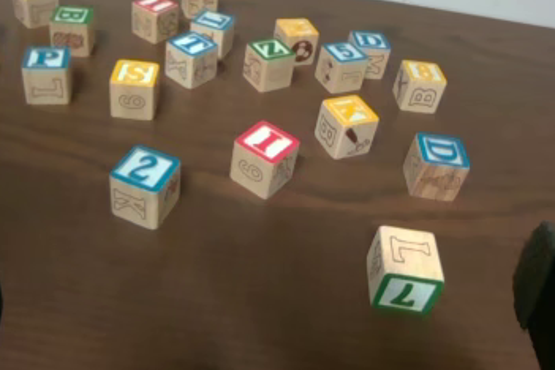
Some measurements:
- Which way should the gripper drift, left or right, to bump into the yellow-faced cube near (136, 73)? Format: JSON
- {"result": "left"}
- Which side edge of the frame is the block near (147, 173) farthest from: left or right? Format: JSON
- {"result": "right"}
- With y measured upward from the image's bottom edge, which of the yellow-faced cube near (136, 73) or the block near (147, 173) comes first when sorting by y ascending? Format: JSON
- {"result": "the block"}
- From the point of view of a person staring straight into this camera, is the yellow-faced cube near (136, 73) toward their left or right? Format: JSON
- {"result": "right"}
